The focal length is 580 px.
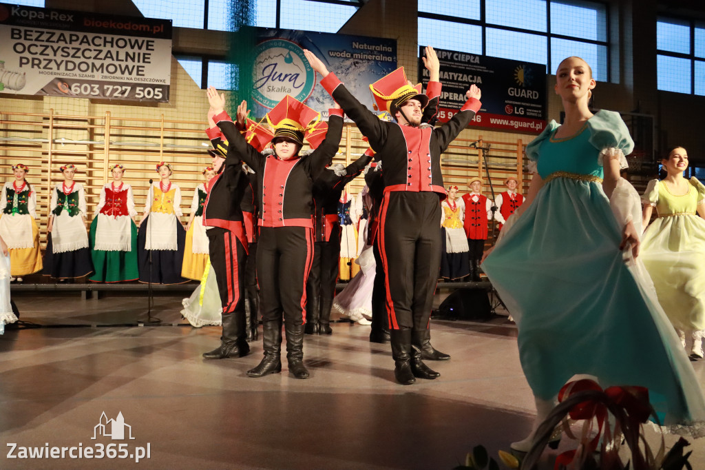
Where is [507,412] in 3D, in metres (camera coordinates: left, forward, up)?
(-0.69, 2.59, -0.79)

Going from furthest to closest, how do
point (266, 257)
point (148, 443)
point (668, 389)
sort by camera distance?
1. point (266, 257)
2. point (148, 443)
3. point (668, 389)

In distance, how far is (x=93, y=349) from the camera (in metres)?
4.16

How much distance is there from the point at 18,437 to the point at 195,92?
26.6 ft

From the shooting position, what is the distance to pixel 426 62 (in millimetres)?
3512

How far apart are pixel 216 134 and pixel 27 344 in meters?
2.12

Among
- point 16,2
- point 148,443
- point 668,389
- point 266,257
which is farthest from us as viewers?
point 16,2

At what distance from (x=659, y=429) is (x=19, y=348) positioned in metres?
4.10

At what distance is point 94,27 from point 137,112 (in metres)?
1.36

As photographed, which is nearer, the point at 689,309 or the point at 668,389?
the point at 668,389

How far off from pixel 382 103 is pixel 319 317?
223 centimetres

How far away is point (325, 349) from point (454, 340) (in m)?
1.11

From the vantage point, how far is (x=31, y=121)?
28.7ft

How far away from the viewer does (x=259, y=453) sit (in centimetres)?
203

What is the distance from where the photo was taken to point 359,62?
32.2 ft

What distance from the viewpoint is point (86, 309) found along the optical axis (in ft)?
22.8

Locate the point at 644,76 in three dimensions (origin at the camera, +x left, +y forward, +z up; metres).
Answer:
(-5.92, 11.77, 3.22)

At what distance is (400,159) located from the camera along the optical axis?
3.25 metres

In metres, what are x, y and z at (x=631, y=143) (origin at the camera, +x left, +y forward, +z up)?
(-0.98, 2.04, 0.32)

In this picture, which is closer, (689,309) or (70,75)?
(689,309)

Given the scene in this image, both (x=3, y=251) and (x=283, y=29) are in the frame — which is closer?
(x=3, y=251)

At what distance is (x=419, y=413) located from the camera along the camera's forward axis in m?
2.55

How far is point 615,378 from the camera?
1.82 metres
